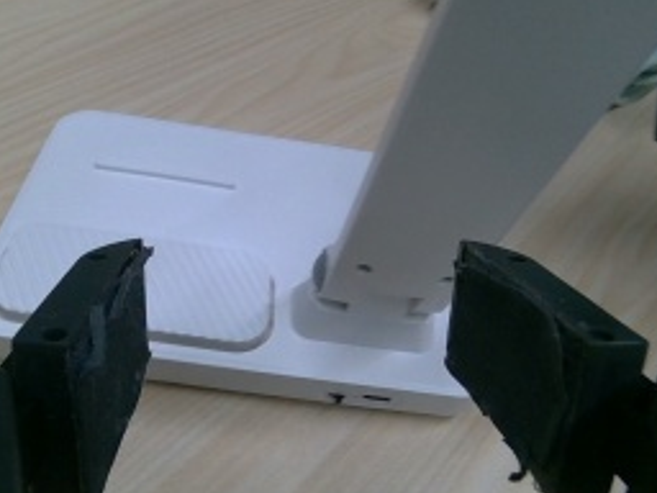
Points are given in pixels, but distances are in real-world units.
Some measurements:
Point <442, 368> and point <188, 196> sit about 111 millimeters from each other.
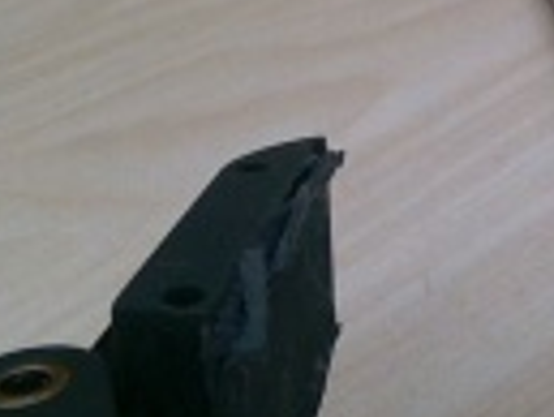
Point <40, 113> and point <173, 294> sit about 147 millimeters from each other.
